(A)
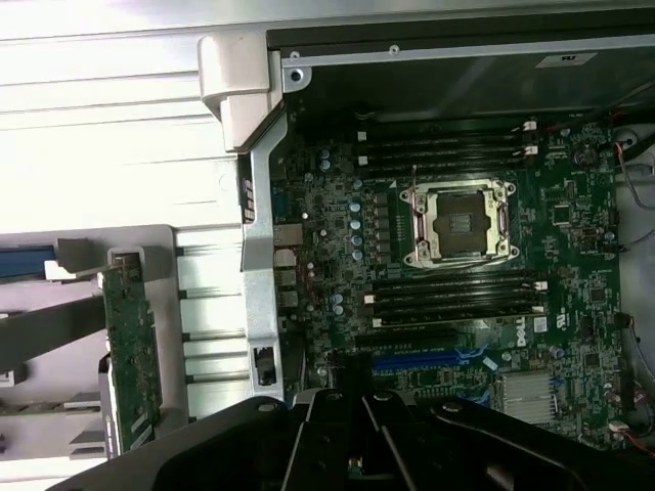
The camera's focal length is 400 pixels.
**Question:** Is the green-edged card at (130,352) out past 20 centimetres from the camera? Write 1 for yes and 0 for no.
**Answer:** 1

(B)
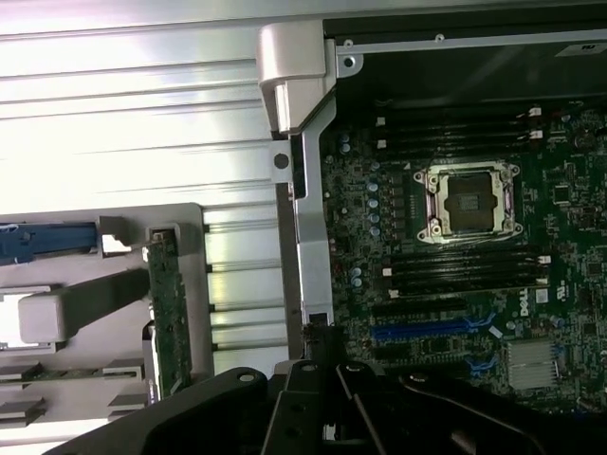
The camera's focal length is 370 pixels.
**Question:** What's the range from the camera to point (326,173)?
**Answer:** 35.0 centimetres

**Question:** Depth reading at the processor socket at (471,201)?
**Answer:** 35.0 centimetres

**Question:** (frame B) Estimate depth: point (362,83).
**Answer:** 28.2 centimetres

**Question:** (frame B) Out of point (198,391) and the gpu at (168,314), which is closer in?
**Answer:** Point (198,391)

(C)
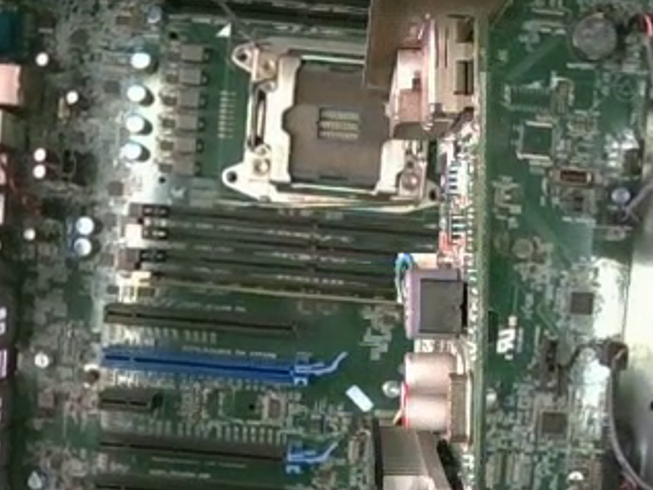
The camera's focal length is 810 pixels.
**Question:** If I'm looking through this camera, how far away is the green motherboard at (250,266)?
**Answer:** 37.9 centimetres

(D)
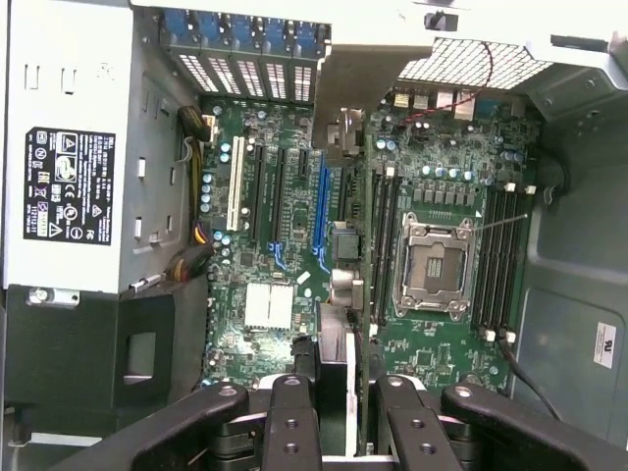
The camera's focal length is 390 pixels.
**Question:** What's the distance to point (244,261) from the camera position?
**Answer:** 37.0 centimetres

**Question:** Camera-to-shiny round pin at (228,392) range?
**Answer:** 10.0 centimetres

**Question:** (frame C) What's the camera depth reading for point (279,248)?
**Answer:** 37.8 centimetres

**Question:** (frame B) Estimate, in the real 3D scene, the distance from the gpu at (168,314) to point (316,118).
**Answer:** 20.1 centimetres

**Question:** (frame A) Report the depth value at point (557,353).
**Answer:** 35.3 centimetres

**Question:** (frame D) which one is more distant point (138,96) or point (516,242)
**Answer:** Point (516,242)

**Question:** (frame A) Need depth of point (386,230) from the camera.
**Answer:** 34.5 centimetres

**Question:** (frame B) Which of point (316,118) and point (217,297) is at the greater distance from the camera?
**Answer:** Point (217,297)

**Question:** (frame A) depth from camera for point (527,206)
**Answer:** 35.3 centimetres

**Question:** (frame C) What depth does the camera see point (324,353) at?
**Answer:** 37.9 centimetres

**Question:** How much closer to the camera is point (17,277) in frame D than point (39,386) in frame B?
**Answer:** 14.1 centimetres

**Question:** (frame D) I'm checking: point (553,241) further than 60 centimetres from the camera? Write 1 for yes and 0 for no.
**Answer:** 0

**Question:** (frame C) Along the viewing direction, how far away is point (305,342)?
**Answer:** 37.9 centimetres

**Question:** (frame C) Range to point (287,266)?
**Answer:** 37.9 centimetres

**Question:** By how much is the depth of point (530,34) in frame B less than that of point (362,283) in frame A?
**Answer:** 15.0 centimetres

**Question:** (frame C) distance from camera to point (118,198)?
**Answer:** 38.3 centimetres

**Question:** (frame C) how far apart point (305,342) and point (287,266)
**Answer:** 3.7 centimetres

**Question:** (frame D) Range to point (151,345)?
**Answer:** 24.8 centimetres

